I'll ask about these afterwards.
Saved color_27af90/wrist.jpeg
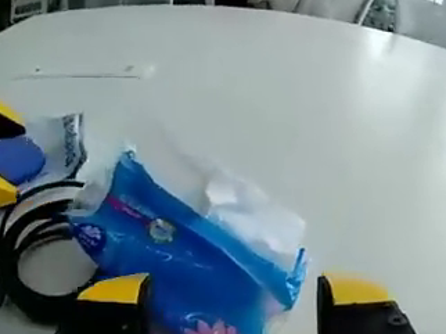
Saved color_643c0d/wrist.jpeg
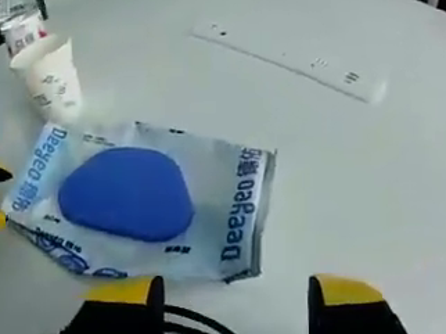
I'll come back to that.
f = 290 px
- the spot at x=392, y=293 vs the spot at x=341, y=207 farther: spot at x=341, y=207
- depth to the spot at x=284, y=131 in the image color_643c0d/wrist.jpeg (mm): 268
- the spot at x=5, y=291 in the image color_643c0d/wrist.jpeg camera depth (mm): 167
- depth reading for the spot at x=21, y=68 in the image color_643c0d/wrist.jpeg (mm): 232
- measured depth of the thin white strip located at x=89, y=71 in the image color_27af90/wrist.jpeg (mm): 455
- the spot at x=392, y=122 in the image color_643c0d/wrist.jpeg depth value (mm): 269
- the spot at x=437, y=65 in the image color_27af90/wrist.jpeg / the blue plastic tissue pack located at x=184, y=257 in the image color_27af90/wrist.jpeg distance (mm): 909
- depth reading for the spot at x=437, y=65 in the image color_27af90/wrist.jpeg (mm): 668
